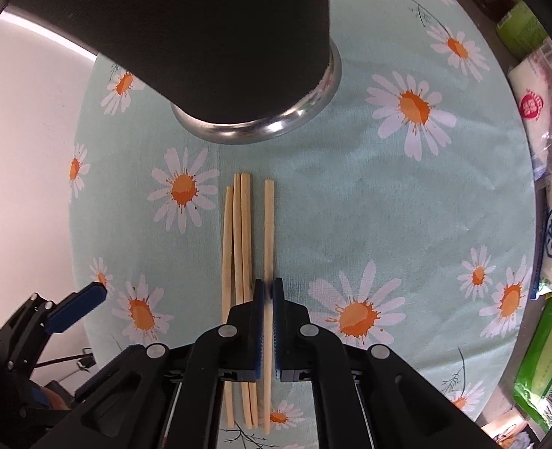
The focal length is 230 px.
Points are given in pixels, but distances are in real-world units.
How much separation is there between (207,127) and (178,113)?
0.030 meters

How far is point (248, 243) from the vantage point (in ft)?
0.417

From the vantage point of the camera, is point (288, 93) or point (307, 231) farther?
point (307, 231)

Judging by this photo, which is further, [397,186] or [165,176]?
[165,176]

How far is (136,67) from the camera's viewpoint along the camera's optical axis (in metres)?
0.059

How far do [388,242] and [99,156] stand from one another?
0.229m

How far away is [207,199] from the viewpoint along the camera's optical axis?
0.132m

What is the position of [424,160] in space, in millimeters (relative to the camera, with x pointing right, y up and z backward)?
(87, 38, -110)

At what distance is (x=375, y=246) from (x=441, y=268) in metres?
0.048

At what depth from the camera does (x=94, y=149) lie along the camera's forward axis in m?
0.151

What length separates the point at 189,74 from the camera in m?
0.068

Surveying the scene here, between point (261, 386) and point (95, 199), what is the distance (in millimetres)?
200

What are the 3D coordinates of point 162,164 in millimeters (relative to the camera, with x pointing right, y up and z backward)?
(-76, 41, -138)

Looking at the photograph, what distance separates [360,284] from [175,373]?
0.333ft

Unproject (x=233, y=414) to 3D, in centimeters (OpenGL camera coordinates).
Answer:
(-3.3, -15.4, -13.6)

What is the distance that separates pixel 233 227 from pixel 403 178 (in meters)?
0.101

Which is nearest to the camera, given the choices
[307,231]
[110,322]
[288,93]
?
[288,93]

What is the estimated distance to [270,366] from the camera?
12.7 cm

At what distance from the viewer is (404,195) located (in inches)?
4.45

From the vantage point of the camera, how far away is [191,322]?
0.452 ft

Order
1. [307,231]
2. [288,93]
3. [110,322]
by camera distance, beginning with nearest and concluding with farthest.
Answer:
[288,93] < [307,231] < [110,322]

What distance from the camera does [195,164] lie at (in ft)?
0.437

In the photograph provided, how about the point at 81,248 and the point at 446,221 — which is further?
the point at 81,248
